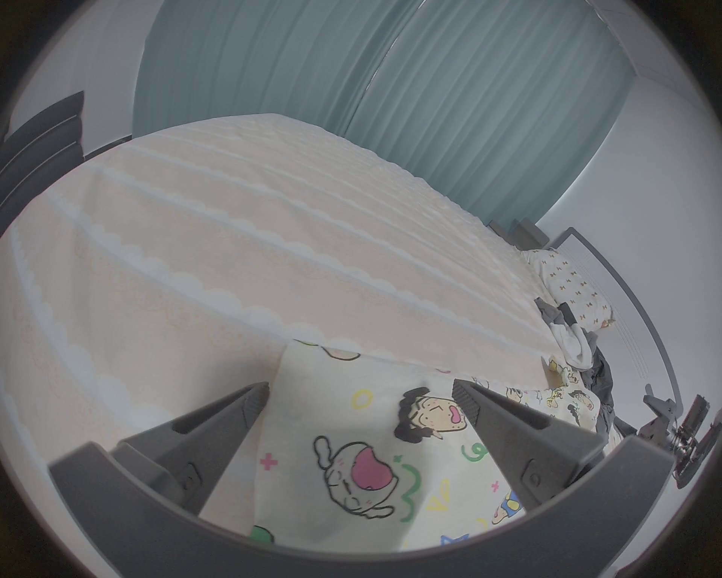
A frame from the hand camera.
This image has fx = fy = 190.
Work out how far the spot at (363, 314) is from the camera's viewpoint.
Depth: 151 mm.

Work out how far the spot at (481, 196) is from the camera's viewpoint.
Depth: 1173 mm.

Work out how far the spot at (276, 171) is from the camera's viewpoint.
Depth: 249 mm.

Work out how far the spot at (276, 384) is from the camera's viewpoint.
Depth: 86 mm.

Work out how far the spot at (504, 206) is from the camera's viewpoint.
Depth: 1277 mm.

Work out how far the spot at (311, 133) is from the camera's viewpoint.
Depth: 571 mm.

